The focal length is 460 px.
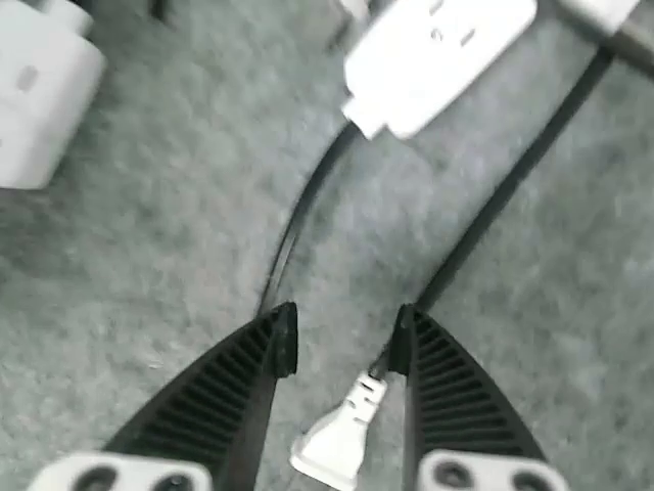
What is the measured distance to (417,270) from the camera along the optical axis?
0.162m

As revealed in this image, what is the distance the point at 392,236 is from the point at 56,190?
4.69 inches

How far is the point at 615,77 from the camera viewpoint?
0.150 m

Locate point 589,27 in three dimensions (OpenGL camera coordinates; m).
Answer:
(0.084, 0.067, -0.146)

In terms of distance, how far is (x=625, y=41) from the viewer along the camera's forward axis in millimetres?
147

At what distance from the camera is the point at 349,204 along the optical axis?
6.27 inches

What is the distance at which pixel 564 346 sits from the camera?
16.4 centimetres

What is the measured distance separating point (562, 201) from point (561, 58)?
0.150ft

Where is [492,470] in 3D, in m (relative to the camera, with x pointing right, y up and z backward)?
(0.027, -0.037, -0.074)

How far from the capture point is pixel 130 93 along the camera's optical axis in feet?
0.514

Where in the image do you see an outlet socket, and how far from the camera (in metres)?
[439,52], 0.135 metres

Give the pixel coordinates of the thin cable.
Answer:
(302, 211)

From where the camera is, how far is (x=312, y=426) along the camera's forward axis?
6.78 inches

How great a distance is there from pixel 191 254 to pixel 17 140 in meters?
0.063

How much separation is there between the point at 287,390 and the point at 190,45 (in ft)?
0.406

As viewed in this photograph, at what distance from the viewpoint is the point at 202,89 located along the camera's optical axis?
155mm

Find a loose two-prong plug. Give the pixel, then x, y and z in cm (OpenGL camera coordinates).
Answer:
(336, 443), at (0.5, -7.4, -16.9)
